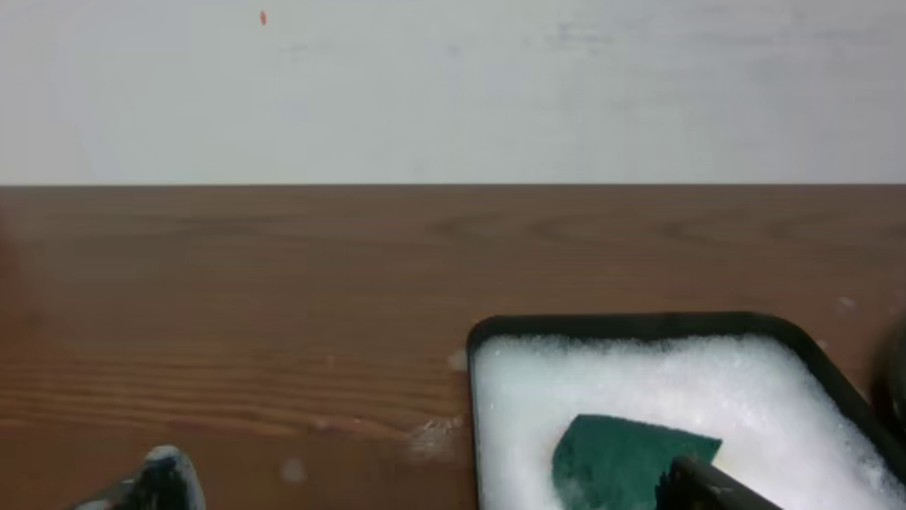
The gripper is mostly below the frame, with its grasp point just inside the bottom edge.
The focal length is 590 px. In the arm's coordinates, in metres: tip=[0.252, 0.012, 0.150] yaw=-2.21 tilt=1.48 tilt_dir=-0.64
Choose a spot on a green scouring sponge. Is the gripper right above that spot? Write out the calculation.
Green scouring sponge: at (615, 454)
Spot straight below the gripper: below the picture
Gap right in the picture ≈ 0.081 m
Gap up in the picture ≈ 0.120 m
Picture right, in the arm's axes = (cos(yaw), sin(yaw)) = (cos(-2.21), sin(-2.21)) = (-0.597, -0.803)
Picture up, in the arm's axes = (-sin(yaw), cos(yaw)) = (0.803, -0.597)
Move = gap right × picture right + gap up × picture up = 0.081 × (-0.597, -0.803) + 0.120 × (0.803, -0.597) = (0.048, -0.137) m
New position = tip + move = (0.252, 0.012) + (0.048, -0.137) = (0.300, -0.125) m
Length of the move = √(0.048² + (-0.137)²) = 0.145 m
Lined up (within 0.02 m)? 0.145 ≥ 0.02, so no
